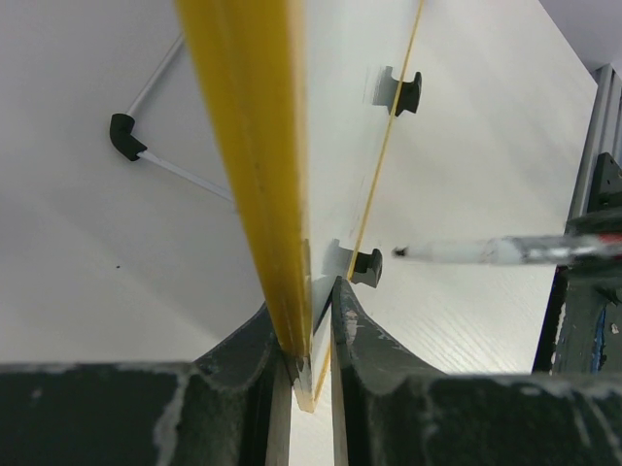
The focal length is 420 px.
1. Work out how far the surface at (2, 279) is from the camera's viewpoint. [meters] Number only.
0.177
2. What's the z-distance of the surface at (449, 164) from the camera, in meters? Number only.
0.346
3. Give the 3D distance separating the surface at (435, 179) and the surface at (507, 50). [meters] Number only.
0.211
